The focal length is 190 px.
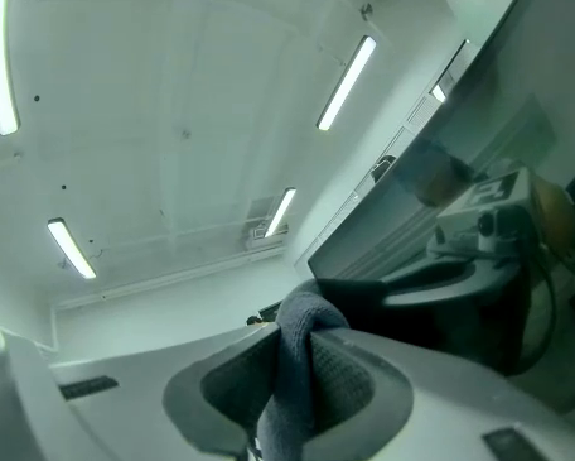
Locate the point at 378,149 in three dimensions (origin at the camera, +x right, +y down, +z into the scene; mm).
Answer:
(1294, -1149, 2428)

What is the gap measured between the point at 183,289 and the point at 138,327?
109.0cm

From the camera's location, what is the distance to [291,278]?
14.816ft

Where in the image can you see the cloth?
(296,398)

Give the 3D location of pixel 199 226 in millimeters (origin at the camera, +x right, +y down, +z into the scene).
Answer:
(-1704, -74, 3521)

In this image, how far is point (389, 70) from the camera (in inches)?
77.25

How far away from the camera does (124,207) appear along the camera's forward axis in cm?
224.0

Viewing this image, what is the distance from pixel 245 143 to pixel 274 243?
2505mm

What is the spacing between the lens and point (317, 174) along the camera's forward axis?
3441 mm

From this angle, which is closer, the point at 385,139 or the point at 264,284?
the point at 385,139

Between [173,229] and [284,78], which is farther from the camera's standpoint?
[173,229]

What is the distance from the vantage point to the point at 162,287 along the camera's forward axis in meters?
3.189

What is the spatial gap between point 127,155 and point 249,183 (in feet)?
6.619

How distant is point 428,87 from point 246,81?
2239 millimetres

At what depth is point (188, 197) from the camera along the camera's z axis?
9.405 feet

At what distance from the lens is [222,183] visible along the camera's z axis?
3074 millimetres

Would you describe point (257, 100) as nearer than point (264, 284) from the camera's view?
Yes

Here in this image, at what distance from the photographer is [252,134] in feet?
8.701
